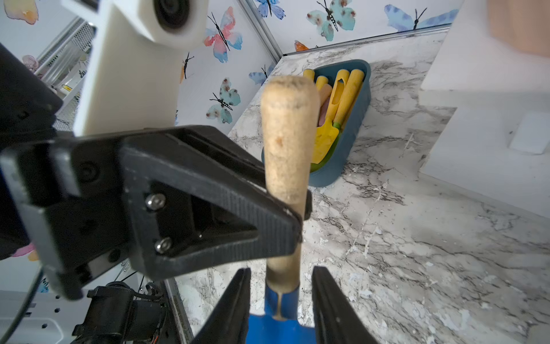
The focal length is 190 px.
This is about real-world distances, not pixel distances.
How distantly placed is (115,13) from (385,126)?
1.215 ft

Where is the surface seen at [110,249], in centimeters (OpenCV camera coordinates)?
(-6.9, 3.1, 8.0)

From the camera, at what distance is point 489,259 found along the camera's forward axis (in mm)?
201

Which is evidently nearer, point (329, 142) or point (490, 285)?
point (490, 285)

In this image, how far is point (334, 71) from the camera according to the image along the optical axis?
40.2 cm

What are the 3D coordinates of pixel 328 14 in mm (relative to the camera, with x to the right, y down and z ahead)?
(141, -391, 517)

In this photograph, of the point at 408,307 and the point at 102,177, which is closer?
the point at 102,177

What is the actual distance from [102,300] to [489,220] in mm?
574

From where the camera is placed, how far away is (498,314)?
182mm

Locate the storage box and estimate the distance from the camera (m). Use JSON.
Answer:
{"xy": [354, 134], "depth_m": 0.345}

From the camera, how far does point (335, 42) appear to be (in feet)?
1.863

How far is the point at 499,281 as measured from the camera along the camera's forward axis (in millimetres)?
191

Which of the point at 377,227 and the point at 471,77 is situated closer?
the point at 471,77

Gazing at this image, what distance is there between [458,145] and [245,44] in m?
0.669

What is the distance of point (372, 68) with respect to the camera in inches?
16.64

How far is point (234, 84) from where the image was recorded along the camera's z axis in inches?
27.46

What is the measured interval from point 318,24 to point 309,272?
601 millimetres

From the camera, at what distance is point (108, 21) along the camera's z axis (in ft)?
0.241
